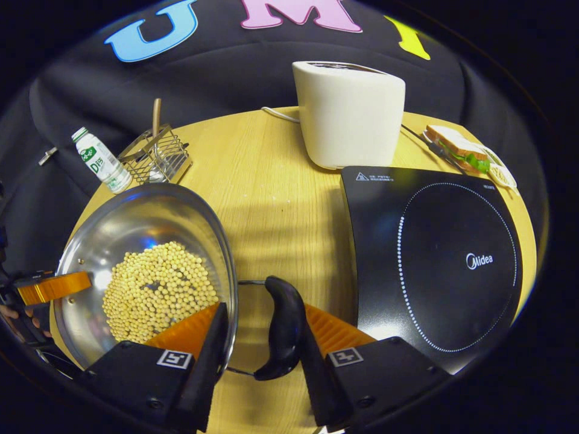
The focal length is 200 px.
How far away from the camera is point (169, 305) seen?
0.154 meters

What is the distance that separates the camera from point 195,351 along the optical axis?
65mm

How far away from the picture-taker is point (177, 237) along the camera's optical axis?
197 mm

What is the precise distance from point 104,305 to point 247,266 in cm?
21.5

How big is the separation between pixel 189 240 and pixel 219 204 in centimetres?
8.2

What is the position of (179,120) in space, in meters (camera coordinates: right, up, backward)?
(-0.367, 0.395, -0.524)

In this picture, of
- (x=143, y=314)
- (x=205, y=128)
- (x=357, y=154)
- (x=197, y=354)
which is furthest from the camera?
(x=205, y=128)

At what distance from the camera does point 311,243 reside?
8.15 inches

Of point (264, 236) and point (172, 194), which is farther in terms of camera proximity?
point (264, 236)

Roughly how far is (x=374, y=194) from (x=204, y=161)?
0.988ft

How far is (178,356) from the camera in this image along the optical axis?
5.2 centimetres

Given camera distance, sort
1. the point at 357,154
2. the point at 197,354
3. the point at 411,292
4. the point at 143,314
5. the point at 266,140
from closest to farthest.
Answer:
the point at 197,354, the point at 411,292, the point at 143,314, the point at 357,154, the point at 266,140

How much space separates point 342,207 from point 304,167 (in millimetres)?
97

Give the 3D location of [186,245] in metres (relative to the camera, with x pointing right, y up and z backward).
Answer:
(-0.115, -0.036, -0.194)

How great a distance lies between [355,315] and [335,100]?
0.227 metres

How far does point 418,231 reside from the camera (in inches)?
5.86

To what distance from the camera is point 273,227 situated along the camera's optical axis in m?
0.225

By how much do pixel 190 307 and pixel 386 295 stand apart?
17.7cm

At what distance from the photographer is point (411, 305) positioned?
0.369 ft

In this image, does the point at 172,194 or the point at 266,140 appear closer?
the point at 172,194

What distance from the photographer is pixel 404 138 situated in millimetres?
314

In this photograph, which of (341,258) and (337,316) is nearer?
(337,316)

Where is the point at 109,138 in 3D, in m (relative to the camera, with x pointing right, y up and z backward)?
(-0.634, 0.341, -0.419)
